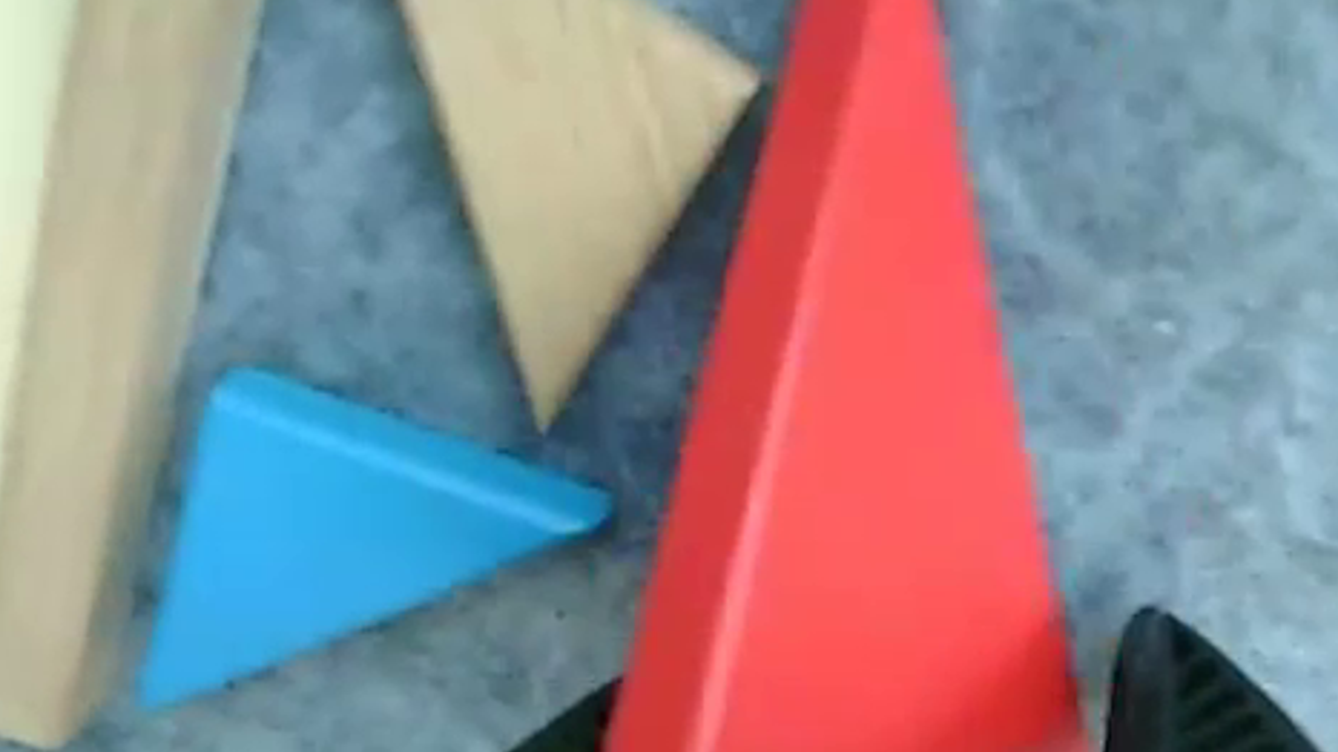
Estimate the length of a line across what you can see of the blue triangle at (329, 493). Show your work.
Physical size ~ 2.3 cm
Edges: (283, 377), (380, 619)
Apparent size = sqrt((380 - 283)**2 + (619 - 377)**2) = 261 px
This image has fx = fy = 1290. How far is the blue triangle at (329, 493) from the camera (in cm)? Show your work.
Distance = focal length * physical size / apparent size = 1290 * 2.3 / 261 = 11.4 cm
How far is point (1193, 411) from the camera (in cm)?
11.5
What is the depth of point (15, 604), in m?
0.11
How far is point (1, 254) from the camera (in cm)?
10.8
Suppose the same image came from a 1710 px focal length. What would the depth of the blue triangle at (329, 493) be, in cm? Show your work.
Distance = focal length * physical size / apparent size = 1710 * 2.3 / 261 = 15.1 cm
